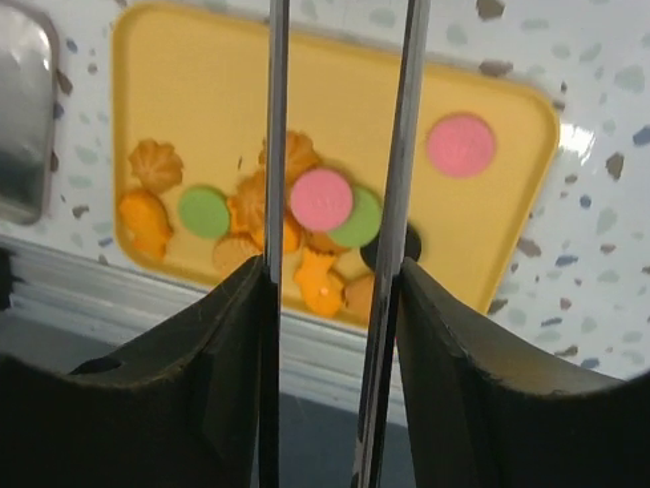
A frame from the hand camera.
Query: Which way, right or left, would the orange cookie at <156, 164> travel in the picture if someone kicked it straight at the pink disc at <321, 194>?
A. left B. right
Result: B
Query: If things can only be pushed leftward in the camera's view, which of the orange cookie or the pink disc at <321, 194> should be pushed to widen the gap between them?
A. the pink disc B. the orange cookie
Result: B
